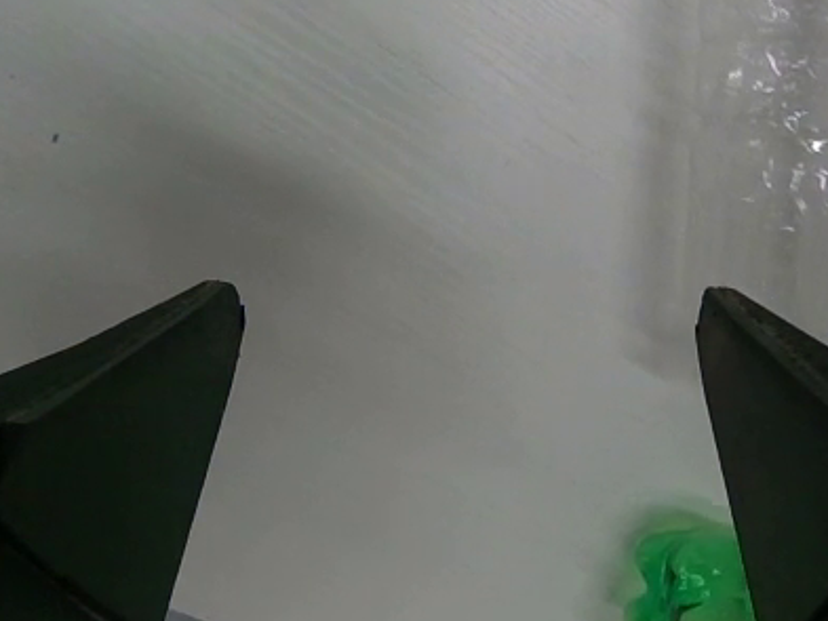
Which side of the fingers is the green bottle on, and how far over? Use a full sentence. The left-right offset of the green bottle with respect to the end effector is 8 centimetres right.
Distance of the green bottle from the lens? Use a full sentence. Along the camera's viewing axis, the green bottle is 31 centimetres out.
